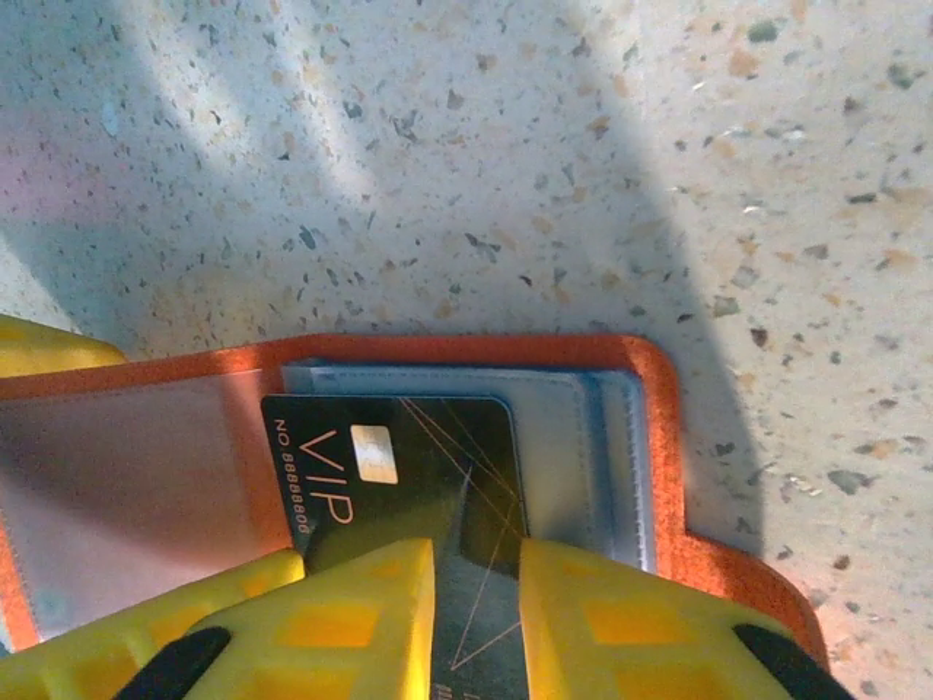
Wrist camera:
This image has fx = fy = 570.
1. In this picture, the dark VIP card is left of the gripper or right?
left
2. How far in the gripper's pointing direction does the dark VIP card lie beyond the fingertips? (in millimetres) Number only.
15
